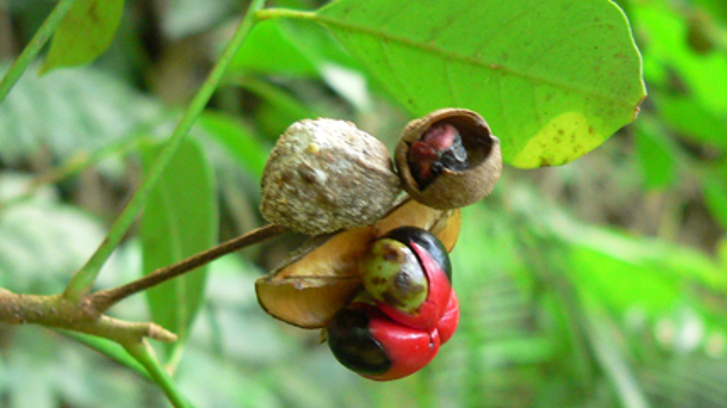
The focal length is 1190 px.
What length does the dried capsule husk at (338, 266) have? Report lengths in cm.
2.8 centimeters
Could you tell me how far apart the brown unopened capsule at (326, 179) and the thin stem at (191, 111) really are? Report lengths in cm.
2.1 centimeters
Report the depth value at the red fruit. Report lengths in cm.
15.0 centimeters
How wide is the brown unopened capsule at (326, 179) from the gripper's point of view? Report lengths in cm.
1.6 centimeters
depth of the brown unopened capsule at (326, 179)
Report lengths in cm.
14.2 centimeters
